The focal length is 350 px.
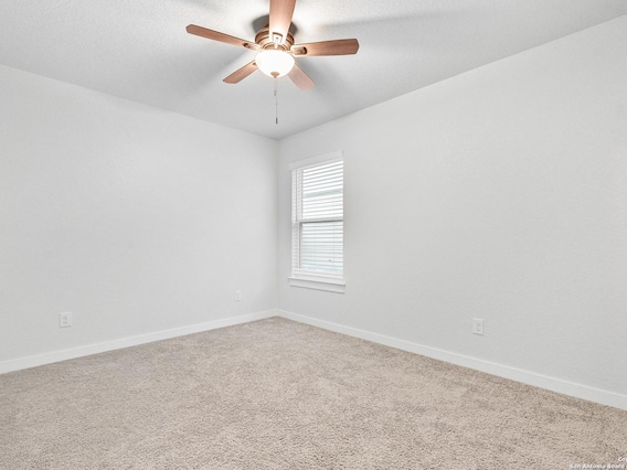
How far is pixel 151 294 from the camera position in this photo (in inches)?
137

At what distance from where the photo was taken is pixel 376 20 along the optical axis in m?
2.15

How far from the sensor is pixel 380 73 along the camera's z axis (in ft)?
9.23

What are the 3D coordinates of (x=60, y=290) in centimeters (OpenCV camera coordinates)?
(-214, 47, 292)

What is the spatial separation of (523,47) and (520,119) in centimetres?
49

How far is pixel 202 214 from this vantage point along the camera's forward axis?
3.89 metres

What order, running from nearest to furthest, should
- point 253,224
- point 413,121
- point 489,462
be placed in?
point 489,462, point 413,121, point 253,224

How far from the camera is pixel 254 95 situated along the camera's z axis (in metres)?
3.22

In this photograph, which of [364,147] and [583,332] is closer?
[583,332]

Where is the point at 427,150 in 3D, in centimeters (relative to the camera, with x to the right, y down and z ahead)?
(101, -74, 306)

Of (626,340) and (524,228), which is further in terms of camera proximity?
(524,228)

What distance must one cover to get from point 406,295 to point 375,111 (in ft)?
5.97

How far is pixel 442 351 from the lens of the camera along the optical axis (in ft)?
9.62

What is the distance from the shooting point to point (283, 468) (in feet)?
5.05

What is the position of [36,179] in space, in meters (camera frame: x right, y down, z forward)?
(-2.26, -0.46, 2.82)

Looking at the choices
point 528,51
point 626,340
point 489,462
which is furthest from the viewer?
point 528,51

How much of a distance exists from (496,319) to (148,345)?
308 cm

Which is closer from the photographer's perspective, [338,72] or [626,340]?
[626,340]

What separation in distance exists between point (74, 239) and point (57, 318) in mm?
670

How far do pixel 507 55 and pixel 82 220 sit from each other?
3.69 m

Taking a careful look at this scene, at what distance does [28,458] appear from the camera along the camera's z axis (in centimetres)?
160

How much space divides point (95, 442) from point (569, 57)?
3.60 metres

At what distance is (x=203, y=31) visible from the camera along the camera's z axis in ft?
6.17
